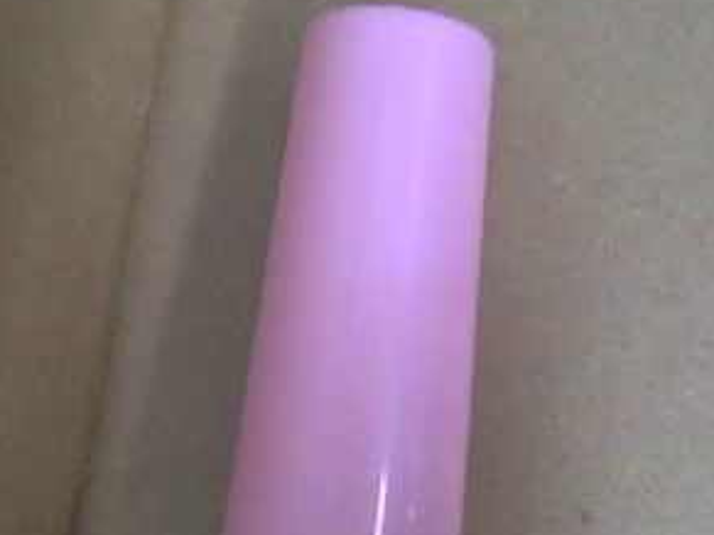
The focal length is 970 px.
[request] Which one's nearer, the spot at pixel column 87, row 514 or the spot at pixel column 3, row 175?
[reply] spot at pixel column 3, row 175
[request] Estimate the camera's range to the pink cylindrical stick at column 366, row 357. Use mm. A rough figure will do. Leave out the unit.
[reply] 97
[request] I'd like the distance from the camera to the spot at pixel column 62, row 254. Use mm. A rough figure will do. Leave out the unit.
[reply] 119
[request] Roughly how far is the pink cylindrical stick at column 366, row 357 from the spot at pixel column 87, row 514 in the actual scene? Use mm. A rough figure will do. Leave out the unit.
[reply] 57
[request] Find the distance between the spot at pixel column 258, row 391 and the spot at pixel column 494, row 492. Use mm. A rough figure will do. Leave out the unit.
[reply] 38
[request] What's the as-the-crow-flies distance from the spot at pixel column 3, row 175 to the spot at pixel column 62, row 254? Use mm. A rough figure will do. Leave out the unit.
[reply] 15
